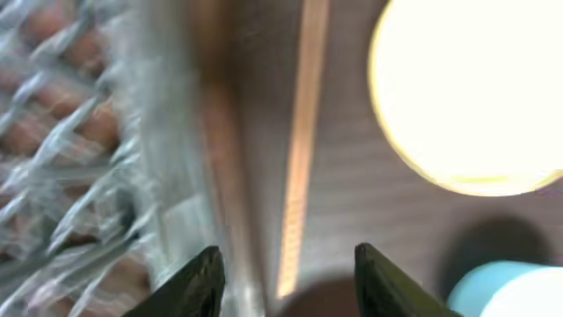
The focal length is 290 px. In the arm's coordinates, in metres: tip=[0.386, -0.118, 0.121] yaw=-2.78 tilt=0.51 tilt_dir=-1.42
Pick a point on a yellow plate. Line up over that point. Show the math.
Yellow plate: at (476, 88)
Spot straight below the gripper: (262, 210)
Offset right in the picture ≈ 0.177 m
Offset up in the picture ≈ 0.101 m
Picture right, in the arm's axes = (cos(yaw), sin(yaw)) = (cos(-2.78), sin(-2.78)) = (-0.935, -0.354)
Picture up, in the arm's axes = (-sin(yaw), cos(yaw)) = (0.354, -0.935)
Move = offset right × picture right + offset up × picture up = 0.177 × (-0.935, -0.354) + 0.101 × (0.354, -0.935) = (-0.130, -0.157) m
Target = tip + move = (0.386, -0.118) + (-0.130, -0.157) = (0.256, -0.275) m
Length of the move = √((-0.130)² + (-0.157)²) = 0.204 m
Lined up before moving (within 0.02 m)? 0.204 ≥ 0.02, so no
